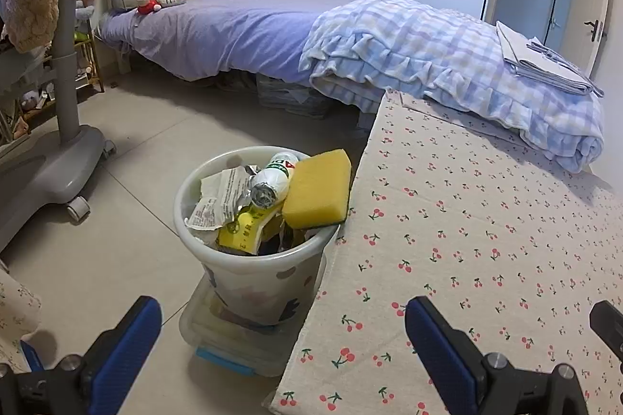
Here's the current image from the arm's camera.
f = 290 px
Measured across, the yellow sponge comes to 6.1 centimetres.
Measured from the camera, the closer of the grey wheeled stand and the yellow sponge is the yellow sponge.
